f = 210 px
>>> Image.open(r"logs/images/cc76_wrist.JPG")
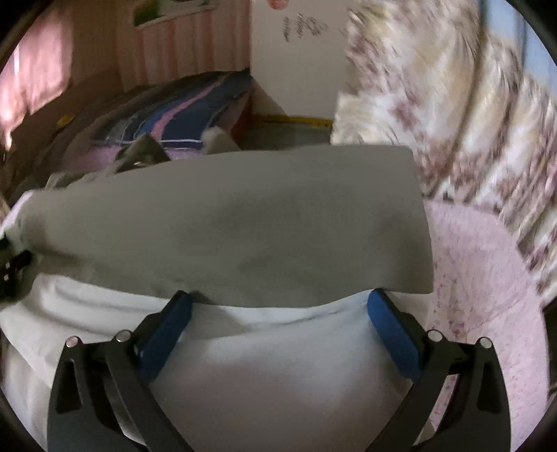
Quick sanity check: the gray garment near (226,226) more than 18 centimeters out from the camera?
No
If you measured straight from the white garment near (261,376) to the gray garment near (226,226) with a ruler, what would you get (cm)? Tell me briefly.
That's roughly 8 centimeters.
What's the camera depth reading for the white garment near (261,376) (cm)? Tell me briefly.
Around 8 centimeters.
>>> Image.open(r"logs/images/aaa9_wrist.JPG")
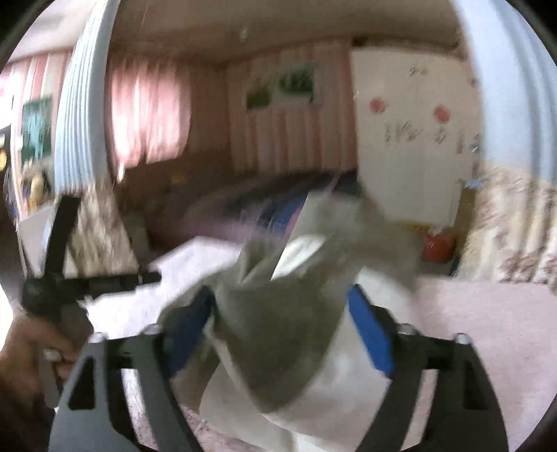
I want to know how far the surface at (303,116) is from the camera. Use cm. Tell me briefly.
Maybe 287 centimeters.
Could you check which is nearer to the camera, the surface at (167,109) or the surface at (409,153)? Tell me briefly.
The surface at (409,153).
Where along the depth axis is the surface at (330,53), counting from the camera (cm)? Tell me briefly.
Estimated at 228 centimeters.
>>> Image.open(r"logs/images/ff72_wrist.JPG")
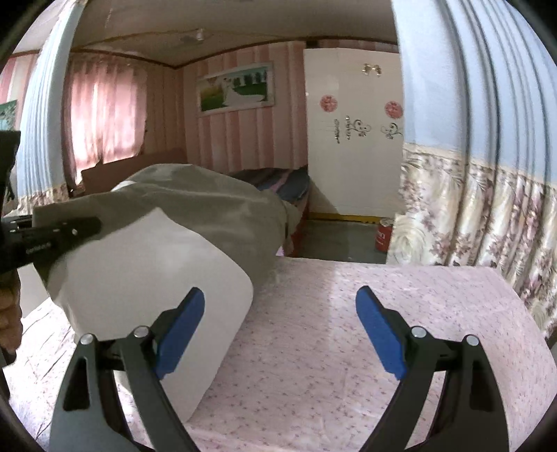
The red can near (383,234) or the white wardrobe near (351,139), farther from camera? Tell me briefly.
The more distant is the white wardrobe.
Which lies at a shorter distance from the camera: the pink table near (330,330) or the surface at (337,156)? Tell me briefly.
The pink table near (330,330), by the look of it.
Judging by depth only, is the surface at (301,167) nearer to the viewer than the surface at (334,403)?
No
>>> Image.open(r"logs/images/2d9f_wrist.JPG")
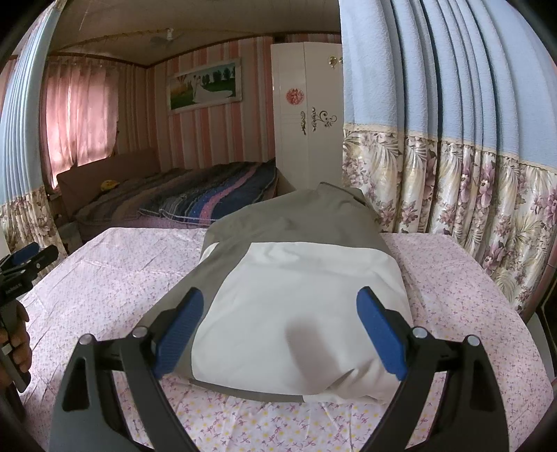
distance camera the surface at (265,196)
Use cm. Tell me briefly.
About 172 centimeters from the camera.
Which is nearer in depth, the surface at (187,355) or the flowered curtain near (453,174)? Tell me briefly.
The surface at (187,355).
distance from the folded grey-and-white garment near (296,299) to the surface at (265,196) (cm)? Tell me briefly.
~157 centimeters
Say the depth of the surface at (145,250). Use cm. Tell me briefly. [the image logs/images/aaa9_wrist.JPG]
Around 203 centimeters.
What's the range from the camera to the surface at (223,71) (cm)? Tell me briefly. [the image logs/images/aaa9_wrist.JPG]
Roughly 302 centimeters.
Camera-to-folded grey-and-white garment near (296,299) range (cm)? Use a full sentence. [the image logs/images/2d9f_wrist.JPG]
The camera is 18 centimeters from the folded grey-and-white garment near (296,299).
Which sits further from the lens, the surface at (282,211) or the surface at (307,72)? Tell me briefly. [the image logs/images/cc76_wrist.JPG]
The farther one is the surface at (307,72).
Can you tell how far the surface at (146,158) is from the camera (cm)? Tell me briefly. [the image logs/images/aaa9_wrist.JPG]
It's 221 centimeters away.
